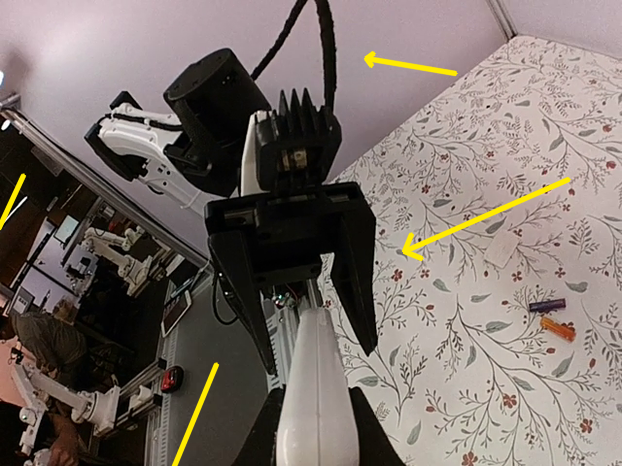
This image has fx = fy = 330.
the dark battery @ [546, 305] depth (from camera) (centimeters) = 28.9
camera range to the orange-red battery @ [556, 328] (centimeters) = 26.8
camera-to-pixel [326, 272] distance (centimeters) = 58.5
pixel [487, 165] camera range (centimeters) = 47.0
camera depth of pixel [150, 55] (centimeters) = 57.2
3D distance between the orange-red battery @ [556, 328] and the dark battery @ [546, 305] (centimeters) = 3.0
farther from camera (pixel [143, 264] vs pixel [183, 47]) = pixel [143, 264]
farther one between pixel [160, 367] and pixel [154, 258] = pixel [154, 258]
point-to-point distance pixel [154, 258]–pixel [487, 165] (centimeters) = 134.4
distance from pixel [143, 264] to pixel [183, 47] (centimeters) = 106.3
